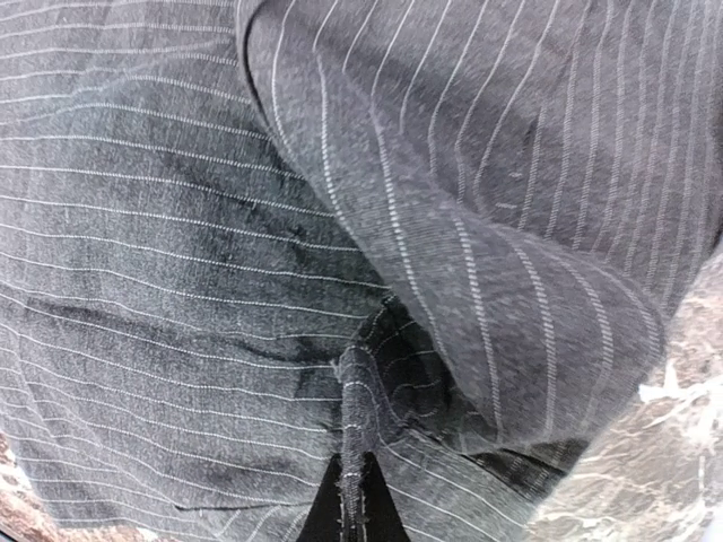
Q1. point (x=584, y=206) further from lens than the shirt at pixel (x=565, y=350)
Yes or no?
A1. Yes.

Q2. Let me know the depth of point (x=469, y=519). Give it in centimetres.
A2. 13.7 cm.

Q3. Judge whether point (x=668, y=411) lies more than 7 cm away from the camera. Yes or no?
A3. Yes.

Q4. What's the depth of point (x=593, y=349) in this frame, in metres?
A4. 0.104 m.

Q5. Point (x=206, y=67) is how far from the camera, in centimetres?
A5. 11.2 cm.

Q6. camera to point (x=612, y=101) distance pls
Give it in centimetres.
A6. 12.1 cm.

